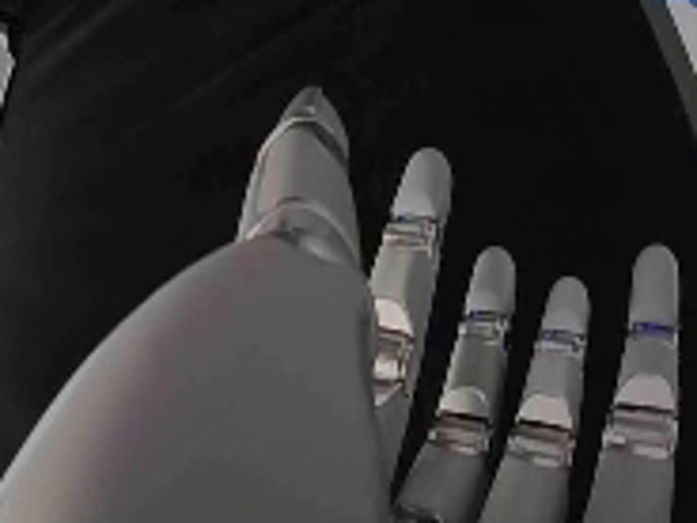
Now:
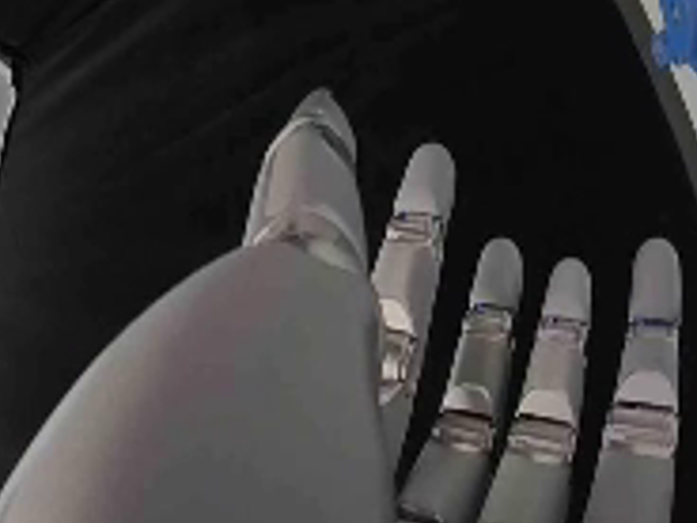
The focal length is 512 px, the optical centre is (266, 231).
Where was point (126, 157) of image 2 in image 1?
[125, 117]
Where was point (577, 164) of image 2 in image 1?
[576, 114]
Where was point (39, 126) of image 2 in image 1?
[37, 92]
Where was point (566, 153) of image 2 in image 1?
[564, 103]
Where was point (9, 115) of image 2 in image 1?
[6, 82]
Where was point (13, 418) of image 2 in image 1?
[16, 383]
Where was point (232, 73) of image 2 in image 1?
[231, 30]
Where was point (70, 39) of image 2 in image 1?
[66, 3]
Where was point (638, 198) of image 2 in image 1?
[636, 148]
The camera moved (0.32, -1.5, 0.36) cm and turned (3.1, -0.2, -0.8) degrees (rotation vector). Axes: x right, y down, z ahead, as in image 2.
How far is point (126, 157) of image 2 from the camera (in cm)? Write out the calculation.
Match in image 1: (125, 117)
Lens distortion: too large to triangulate
Depth ≈ 110.6 cm
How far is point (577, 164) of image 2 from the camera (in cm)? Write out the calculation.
Match in image 1: (576, 114)
Lens distortion: too large to triangulate
Depth ≈ 58.2 cm
